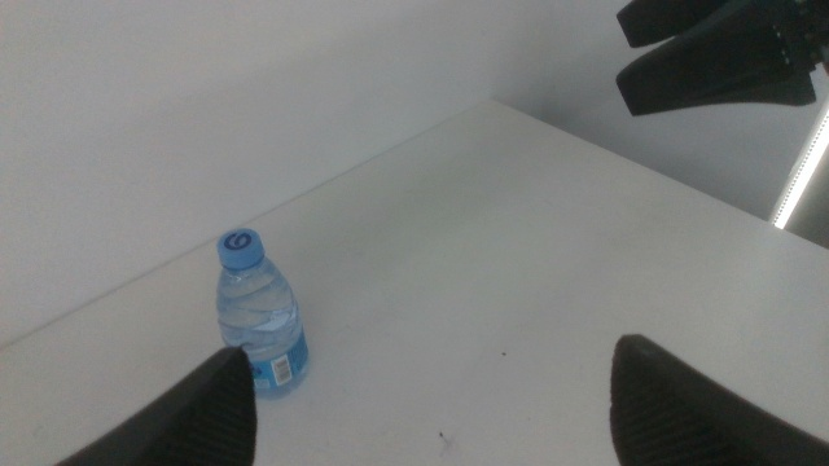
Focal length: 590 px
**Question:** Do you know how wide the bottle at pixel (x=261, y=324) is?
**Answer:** The bottle at pixel (x=261, y=324): about 6.2 centimetres.

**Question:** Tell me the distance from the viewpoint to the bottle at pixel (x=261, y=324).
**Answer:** Approximately 45.6 centimetres.

